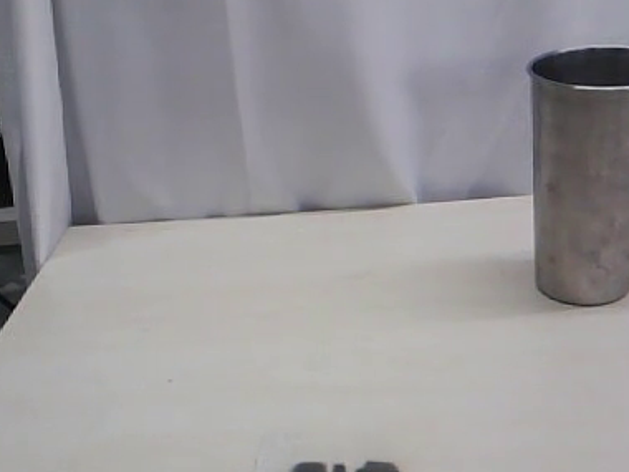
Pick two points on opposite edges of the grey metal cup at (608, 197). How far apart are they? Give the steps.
True span: about 15.7 cm
Endpoints: (608, 47), (608, 302)
Span in the image = 302 - 47 = 255 px
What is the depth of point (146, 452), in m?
0.437
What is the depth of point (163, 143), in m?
0.667
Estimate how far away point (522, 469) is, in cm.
40.2
